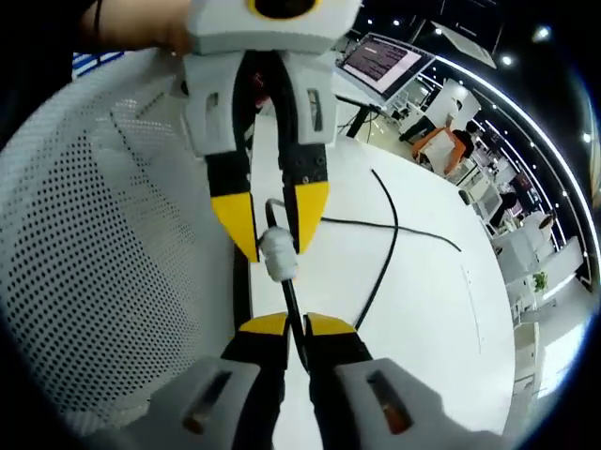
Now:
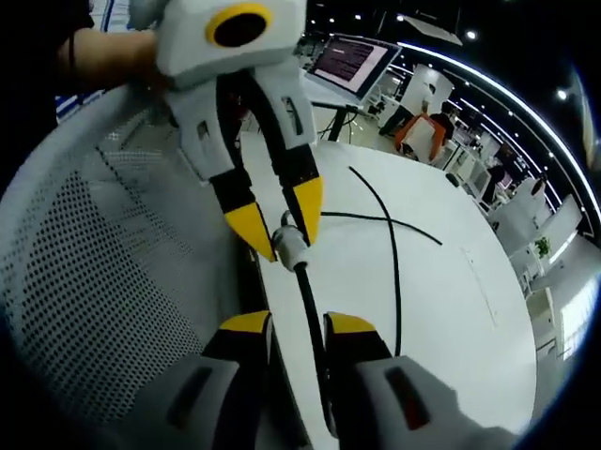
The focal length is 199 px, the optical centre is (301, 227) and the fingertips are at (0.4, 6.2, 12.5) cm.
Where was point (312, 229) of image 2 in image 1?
[306, 235]
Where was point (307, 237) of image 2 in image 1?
[298, 243]
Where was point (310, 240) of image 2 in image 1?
[300, 247]
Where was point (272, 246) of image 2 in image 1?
[257, 244]
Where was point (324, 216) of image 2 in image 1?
[324, 221]
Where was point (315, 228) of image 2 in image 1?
[311, 235]
